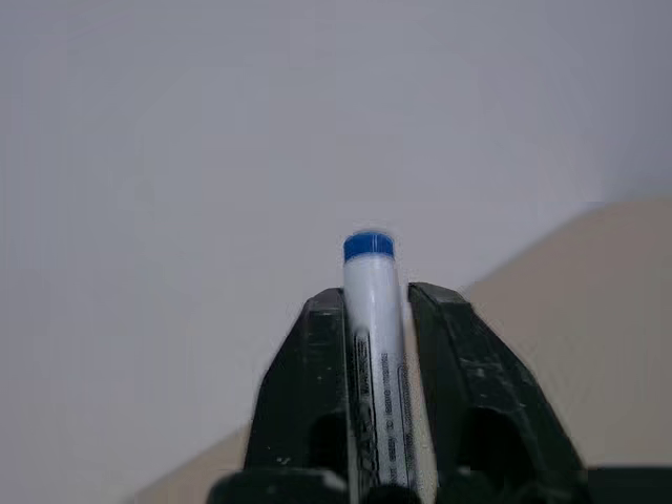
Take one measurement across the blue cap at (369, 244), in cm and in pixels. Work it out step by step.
True size: about 1.2 cm
Edge pixels: (343, 247), (392, 243)
Size in the image = sqrt((392 - 343)^2 + (247 - 243)^2) = 49 px
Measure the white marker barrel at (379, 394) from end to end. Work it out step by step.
True size: about 5.4 cm
Edge pixels: (365, 232), (388, 483)
Size in the image = sqrt((388 - 365)^2 + (483 - 232)^2) = 252 px
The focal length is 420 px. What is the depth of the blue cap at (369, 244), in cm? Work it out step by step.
Depth = focal length * true size / size in the image = 420 * 1.2 / 49 = 10.3 cm
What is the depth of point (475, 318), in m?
0.078
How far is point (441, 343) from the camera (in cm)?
7.5
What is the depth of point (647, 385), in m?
0.320
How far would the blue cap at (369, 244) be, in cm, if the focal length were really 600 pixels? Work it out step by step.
Depth = focal length * true size / size in the image = 600 * 1.2 / 49 = 14.7 cm
